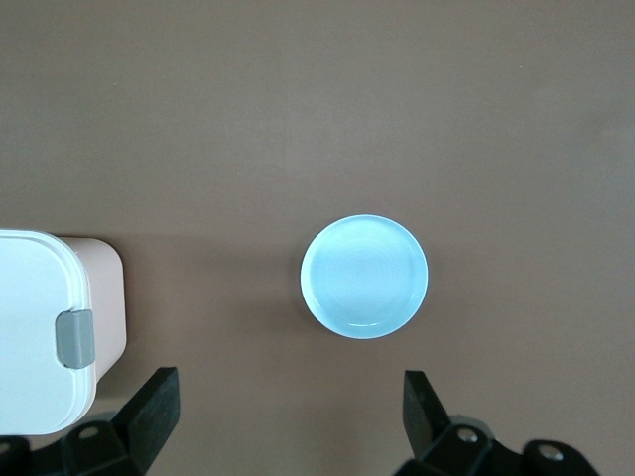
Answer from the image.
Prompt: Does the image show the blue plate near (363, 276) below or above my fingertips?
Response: above

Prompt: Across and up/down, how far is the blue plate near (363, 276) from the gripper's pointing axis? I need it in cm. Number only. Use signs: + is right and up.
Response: [8.0, -4.2]

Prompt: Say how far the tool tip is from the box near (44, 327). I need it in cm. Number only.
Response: 40.2

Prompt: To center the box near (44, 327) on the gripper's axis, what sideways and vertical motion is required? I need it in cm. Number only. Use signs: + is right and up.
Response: [-29.8, -7.0]

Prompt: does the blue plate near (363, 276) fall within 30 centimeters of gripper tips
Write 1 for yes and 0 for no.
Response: 0

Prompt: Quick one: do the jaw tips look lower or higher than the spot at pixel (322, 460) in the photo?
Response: higher

